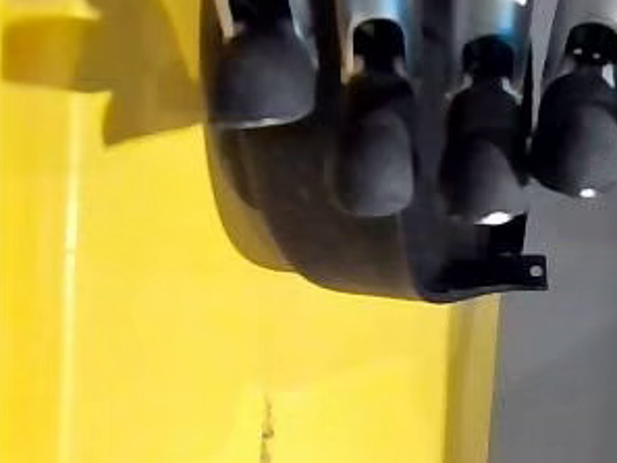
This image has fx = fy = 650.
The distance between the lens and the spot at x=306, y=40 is twelve centimetres.
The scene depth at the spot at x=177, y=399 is sixteen centimetres.
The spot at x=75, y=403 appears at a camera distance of fourteen centimetres.
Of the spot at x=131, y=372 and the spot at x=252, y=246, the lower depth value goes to the spot at x=131, y=372.
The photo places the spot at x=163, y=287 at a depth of fifteen centimetres.
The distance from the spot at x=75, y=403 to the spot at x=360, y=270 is seven centimetres.
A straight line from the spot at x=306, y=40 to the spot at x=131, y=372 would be eight centimetres long.
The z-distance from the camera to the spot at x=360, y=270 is seventeen centimetres.
